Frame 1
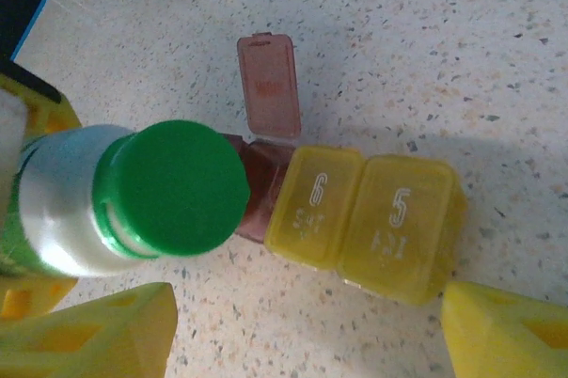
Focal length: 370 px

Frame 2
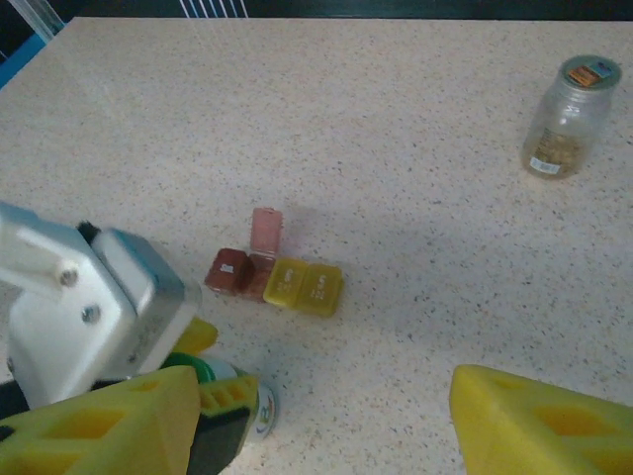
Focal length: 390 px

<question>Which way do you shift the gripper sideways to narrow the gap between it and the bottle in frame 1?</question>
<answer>Left</answer>
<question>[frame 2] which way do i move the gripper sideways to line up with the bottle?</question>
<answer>Right</answer>
